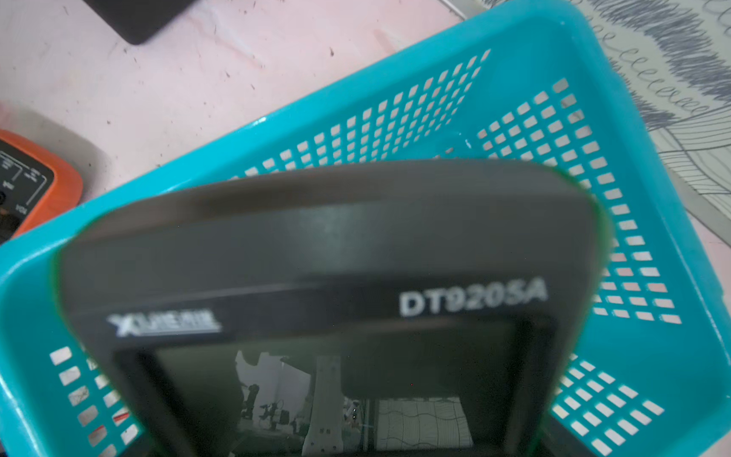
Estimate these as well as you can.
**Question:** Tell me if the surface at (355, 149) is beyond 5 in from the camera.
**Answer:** yes

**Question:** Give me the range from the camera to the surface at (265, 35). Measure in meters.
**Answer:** ~0.246 m

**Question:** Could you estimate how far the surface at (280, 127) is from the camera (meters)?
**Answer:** ~0.144 m

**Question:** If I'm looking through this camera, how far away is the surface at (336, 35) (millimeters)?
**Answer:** ~258 mm

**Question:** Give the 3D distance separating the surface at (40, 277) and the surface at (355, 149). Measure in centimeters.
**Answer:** ~18.6 cm

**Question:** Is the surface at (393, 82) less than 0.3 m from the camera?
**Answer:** yes

